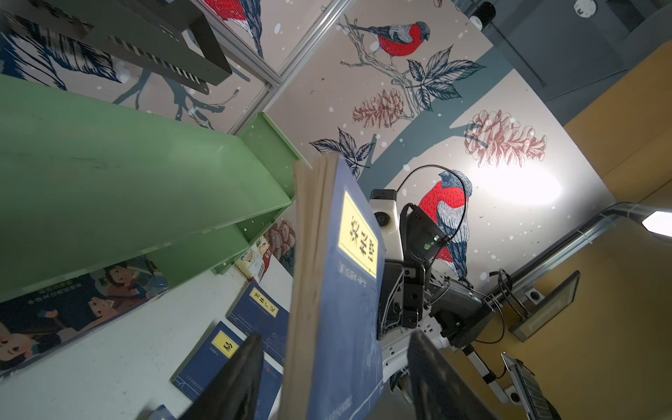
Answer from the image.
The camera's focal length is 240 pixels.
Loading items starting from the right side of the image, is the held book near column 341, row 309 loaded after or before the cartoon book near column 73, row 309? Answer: Before
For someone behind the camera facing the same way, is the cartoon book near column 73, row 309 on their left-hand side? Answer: Yes
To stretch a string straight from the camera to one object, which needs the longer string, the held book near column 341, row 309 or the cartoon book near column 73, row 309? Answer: The cartoon book
